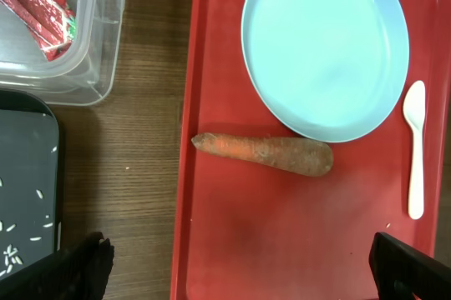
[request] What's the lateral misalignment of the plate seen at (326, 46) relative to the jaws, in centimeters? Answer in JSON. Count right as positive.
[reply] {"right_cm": 8.7}
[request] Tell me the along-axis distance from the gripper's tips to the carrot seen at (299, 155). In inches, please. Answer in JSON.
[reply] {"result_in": 5.6}
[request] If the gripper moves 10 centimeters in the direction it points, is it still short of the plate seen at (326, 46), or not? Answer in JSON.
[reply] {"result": true}
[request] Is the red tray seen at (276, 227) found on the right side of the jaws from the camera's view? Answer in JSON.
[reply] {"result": true}
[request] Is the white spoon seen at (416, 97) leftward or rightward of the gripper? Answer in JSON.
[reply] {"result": "right"}
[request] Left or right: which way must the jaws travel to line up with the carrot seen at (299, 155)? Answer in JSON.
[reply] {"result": "right"}
